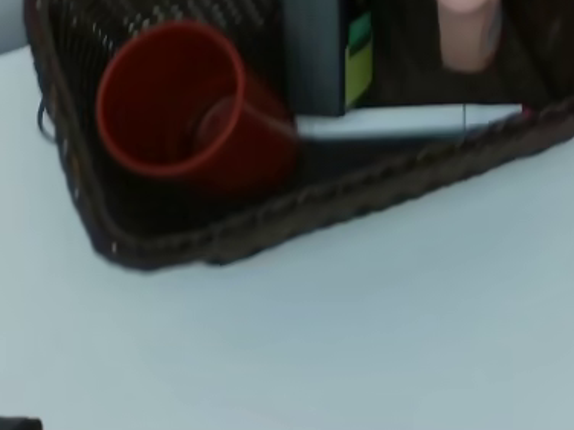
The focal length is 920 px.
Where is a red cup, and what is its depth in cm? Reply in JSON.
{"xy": [188, 118], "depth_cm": 52.5}
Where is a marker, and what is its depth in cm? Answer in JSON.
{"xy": [409, 121], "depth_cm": 52.0}
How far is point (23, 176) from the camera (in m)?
0.56
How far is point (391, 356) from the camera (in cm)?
50.3
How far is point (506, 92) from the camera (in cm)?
54.2
